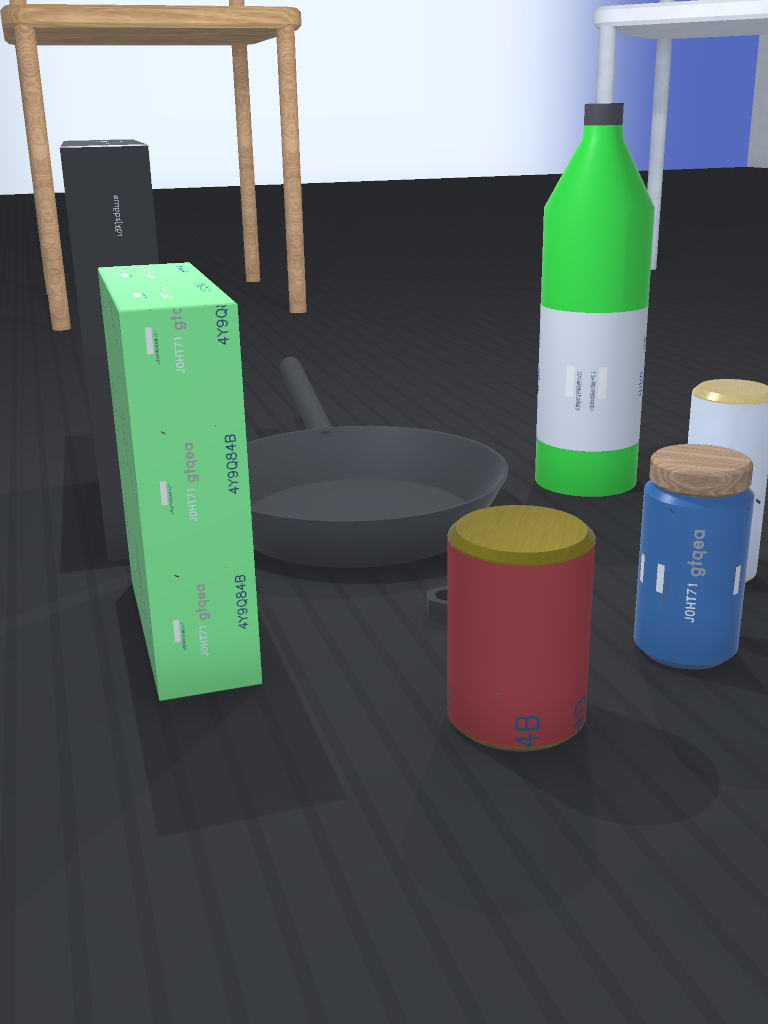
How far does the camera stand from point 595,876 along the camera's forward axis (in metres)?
0.457

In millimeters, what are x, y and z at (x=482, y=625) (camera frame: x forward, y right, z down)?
(525, 48, 56)

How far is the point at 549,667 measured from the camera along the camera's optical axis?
1.730 feet

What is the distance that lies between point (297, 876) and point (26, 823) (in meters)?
0.135

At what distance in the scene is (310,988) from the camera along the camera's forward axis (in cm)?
40.1

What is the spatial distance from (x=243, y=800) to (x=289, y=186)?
1357mm

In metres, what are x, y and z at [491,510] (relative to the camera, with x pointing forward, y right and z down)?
(0.563, 0.057, -0.001)

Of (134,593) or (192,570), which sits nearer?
(192,570)

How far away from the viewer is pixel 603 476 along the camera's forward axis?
89.9 cm

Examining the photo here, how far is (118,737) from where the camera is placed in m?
0.566

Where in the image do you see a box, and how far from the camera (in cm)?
(184, 474), 56.0 cm

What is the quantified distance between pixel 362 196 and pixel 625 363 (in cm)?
356.2

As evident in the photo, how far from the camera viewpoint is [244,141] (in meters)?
2.016

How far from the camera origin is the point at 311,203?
3.948 m

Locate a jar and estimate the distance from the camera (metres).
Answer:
[693, 555], 0.593 metres

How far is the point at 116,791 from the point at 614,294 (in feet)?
1.792

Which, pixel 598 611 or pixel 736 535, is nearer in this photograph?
pixel 736 535

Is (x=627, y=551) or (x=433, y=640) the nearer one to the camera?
(x=433, y=640)

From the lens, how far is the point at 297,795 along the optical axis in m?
0.515
